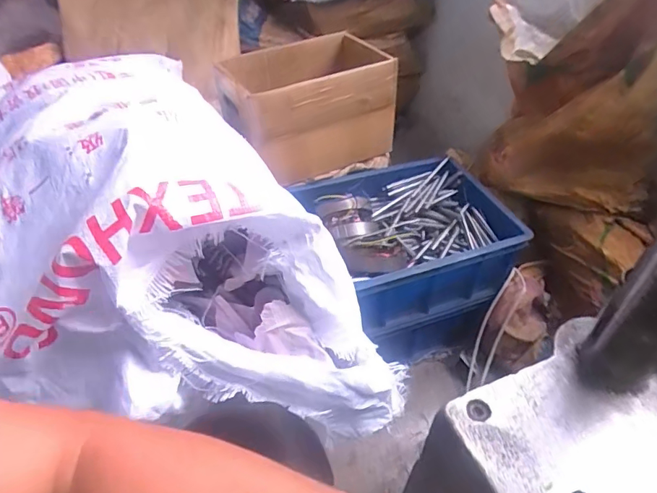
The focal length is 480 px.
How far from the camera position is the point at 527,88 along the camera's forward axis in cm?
105.8

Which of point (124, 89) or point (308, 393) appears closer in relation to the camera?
point (308, 393)

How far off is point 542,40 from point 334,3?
2.146ft

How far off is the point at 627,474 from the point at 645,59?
28.40 inches

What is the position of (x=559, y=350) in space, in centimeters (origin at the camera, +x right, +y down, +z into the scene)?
(24.2, 10.9, 49.8)

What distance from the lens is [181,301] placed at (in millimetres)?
709

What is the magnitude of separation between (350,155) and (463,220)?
0.914 ft

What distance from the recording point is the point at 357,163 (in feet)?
3.434

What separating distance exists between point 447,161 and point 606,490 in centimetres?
76.8

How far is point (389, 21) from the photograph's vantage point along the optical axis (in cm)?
151.8

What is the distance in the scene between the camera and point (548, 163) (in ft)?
3.292

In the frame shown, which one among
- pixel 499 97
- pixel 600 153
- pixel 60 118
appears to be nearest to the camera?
pixel 60 118

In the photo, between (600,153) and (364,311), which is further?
(600,153)

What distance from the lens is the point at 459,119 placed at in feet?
5.236

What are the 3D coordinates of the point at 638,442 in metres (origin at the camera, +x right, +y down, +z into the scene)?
(0.282, 0.178, 0.431)

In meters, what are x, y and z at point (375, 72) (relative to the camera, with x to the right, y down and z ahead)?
(0.091, -0.335, 0.924)

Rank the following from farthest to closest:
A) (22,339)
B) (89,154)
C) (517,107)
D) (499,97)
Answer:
(499,97) > (517,107) > (89,154) > (22,339)

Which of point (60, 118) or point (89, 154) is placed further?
point (60, 118)

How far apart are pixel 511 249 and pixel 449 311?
0.561 ft

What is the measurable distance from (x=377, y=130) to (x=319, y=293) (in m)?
0.485

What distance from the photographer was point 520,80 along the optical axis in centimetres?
106.3

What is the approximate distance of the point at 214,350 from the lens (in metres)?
0.628

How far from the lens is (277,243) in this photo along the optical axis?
655 millimetres
